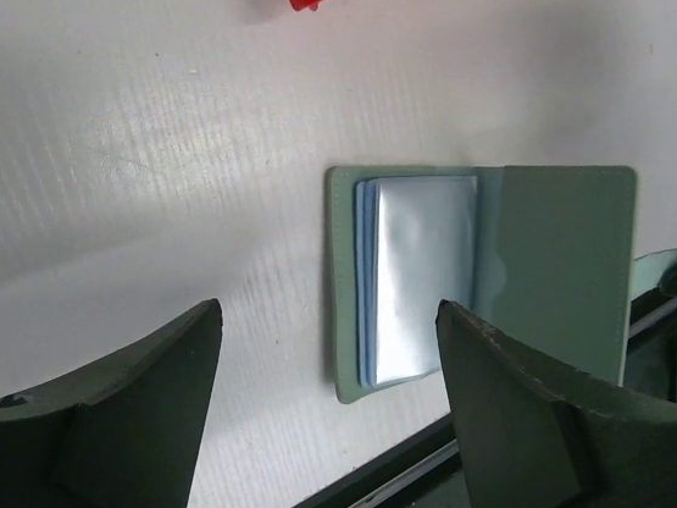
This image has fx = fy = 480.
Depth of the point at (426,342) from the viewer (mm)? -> Roughly 233 mm from the viewpoint.
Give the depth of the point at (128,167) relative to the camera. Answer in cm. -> About 16.0 cm from the camera.
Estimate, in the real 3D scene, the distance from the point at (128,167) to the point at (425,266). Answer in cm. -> approx 13.1 cm
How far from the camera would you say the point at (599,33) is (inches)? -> 10.8 in.
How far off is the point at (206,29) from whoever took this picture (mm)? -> Maybe 165 mm.
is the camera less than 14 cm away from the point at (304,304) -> Nope.
